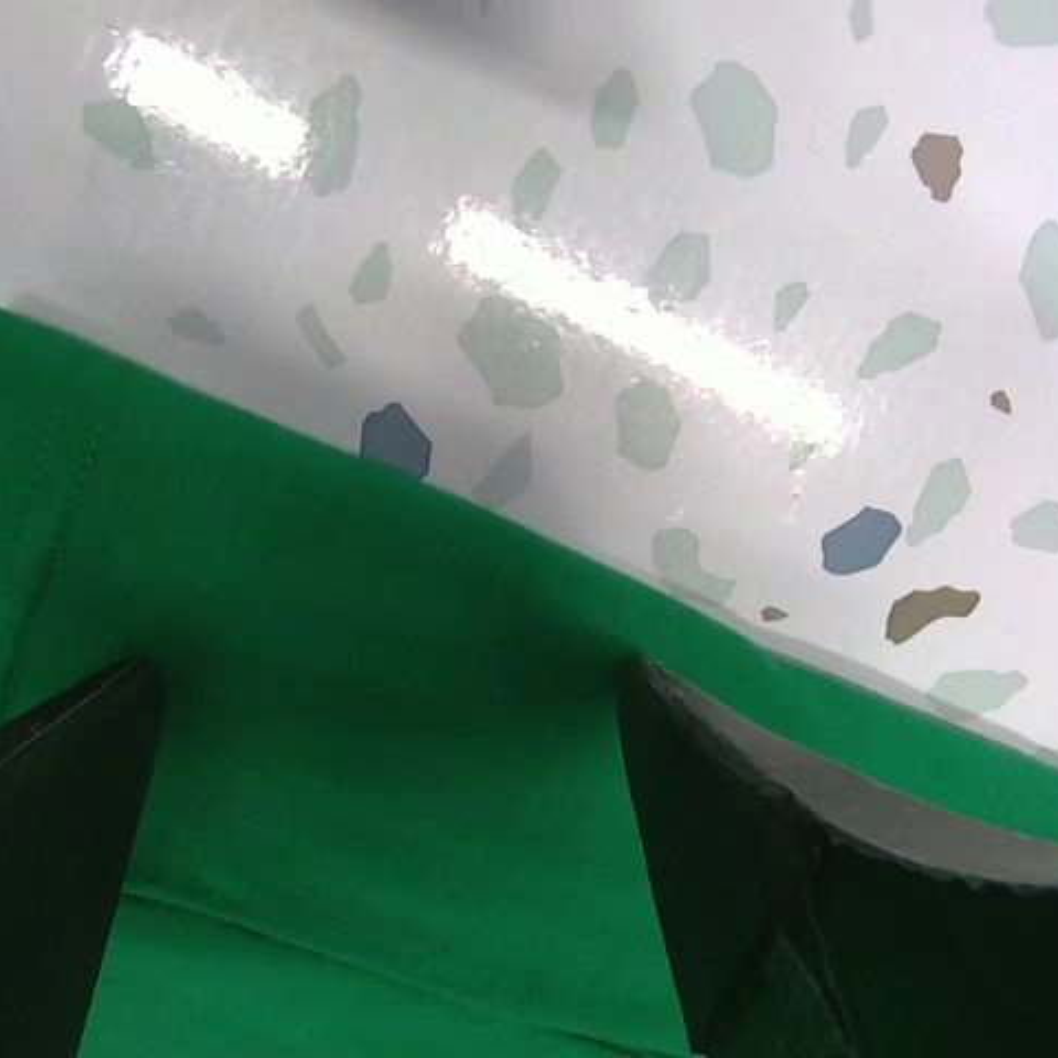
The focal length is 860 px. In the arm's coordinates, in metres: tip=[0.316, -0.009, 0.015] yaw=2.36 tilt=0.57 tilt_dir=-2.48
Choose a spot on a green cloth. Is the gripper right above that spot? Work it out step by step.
Green cloth: pixel (386, 865)
Spot straight below the gripper: (383, 661)
Offset right in the picture ≈ 0.000 m
Offset up in the picture ≈ -0.044 m
Picture right, in the arm's axes = (cos(yaw), sin(yaw)) = (cos(2.36), sin(2.36)) = (-0.710, 0.704)
Picture up, in the arm's axes = (-sin(yaw), cos(yaw)) = (-0.704, -0.710)
Move = offset right × picture right + offset up × picture up = 0.000 × (-0.710, 0.704) + (-0.044) × (-0.704, -0.710) = (0.031, 0.031) m
Target = tip + move = (0.316, -0.009) + (0.031, 0.031) = (0.347, 0.022) m
Length of the move = √(0.031² + 0.031²) = 0.044 m
Lined up (within 0.02 m)? 0.044 ≥ 0.02, so no
